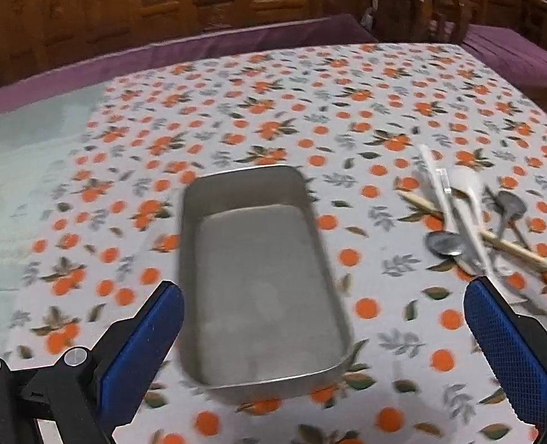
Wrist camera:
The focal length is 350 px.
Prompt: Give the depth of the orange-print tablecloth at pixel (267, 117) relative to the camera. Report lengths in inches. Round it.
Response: 20 inches.

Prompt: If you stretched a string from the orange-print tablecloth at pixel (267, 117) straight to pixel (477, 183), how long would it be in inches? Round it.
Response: 12 inches.

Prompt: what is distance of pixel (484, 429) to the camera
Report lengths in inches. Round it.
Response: 8 inches.

